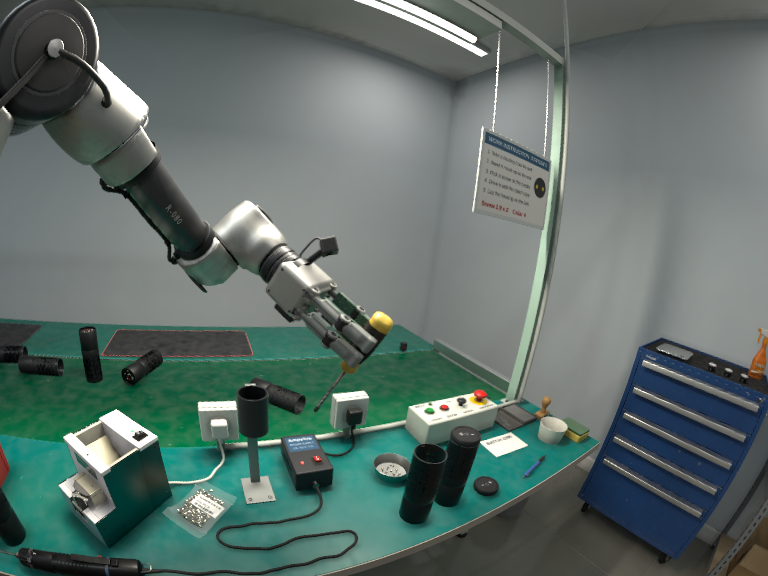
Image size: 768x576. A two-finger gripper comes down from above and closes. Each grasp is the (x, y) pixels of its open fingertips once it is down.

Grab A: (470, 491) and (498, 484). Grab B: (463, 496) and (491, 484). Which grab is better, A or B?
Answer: A

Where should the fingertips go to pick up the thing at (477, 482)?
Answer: [[468, 483], [501, 493]]

